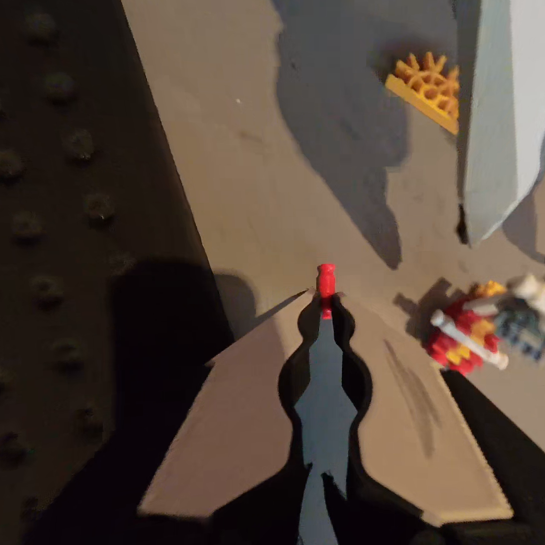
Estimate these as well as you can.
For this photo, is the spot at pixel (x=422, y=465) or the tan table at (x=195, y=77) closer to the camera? The spot at pixel (x=422, y=465)
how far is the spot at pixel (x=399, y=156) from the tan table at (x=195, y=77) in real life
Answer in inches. Around 3.6 in
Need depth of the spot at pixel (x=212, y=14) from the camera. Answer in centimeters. Around 18.7 cm
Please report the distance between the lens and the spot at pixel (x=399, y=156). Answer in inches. Around 6.7 in
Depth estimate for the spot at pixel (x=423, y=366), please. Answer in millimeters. Around 89 mm
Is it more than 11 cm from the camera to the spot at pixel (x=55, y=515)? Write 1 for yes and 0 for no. 0
